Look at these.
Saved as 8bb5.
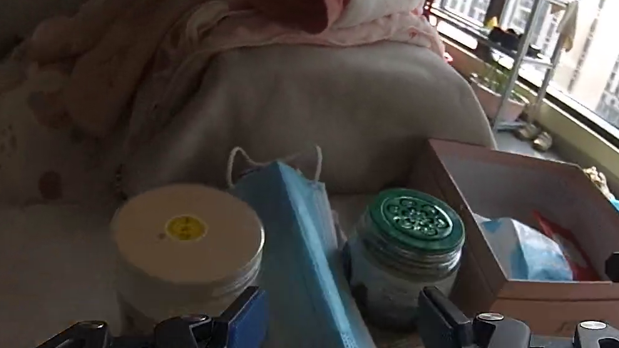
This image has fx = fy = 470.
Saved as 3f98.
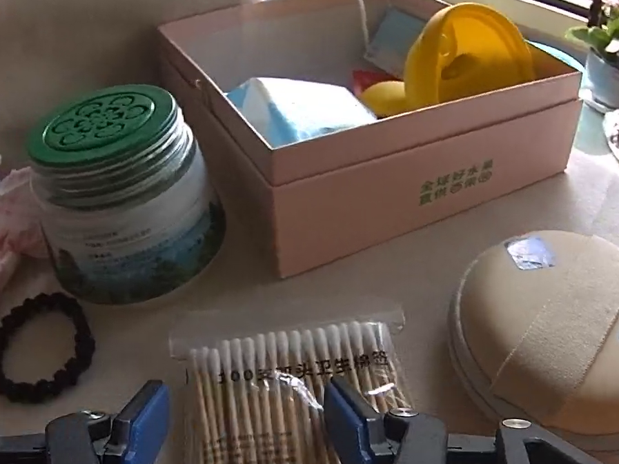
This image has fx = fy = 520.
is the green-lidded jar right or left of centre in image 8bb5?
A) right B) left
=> A)
